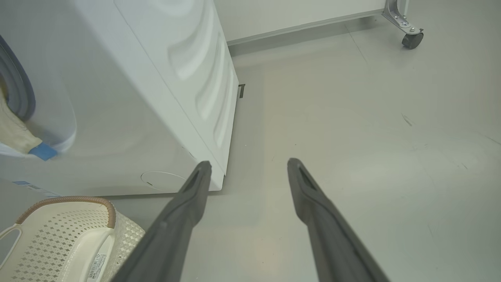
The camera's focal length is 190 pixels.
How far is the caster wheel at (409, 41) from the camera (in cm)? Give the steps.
Physical size ≈ 6.2 cm
Endpoints: (402, 42), (421, 40)
Apparent size = √((421 − 402)² + (42 − 40)²) = 19 px
Distance from the camera = focal length × physical size / apparent size = 190 × 6.2 / 19 = 62.0 cm
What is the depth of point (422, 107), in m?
0.50
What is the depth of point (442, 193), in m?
0.37
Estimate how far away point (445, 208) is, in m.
0.35
